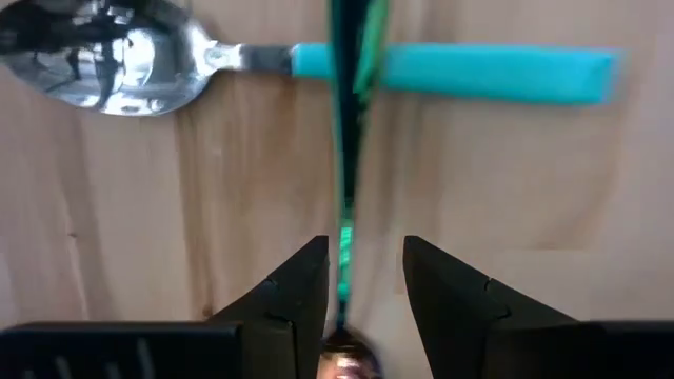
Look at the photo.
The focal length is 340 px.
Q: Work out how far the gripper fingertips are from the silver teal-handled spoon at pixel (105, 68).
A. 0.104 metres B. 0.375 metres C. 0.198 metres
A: A
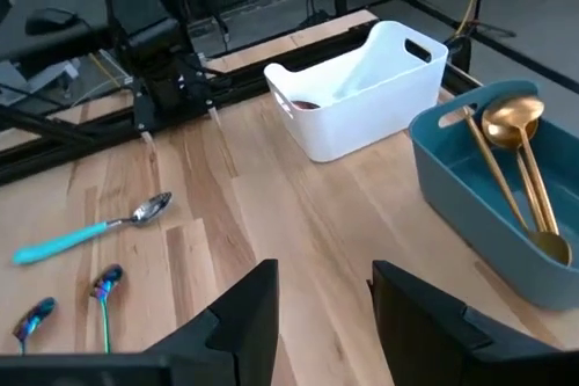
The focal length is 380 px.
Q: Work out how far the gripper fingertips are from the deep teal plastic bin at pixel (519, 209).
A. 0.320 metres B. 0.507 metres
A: A
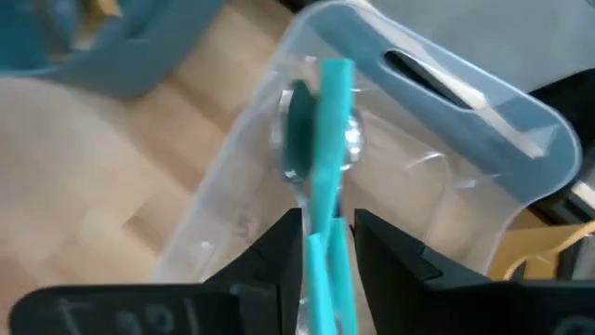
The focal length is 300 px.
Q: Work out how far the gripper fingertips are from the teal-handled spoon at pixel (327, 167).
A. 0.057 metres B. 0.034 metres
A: A
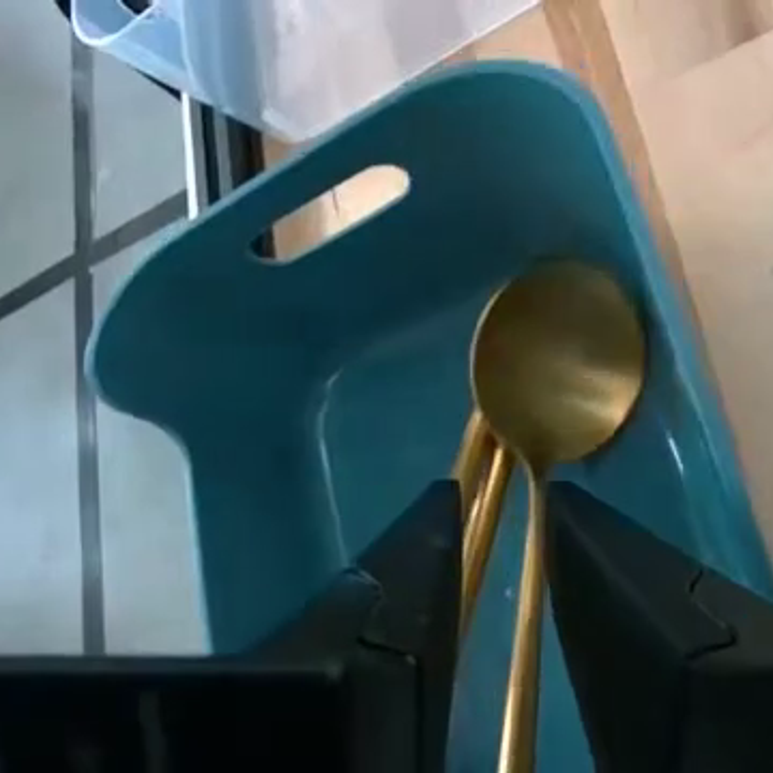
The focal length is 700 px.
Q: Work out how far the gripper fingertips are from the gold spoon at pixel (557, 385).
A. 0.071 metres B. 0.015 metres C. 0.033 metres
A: A
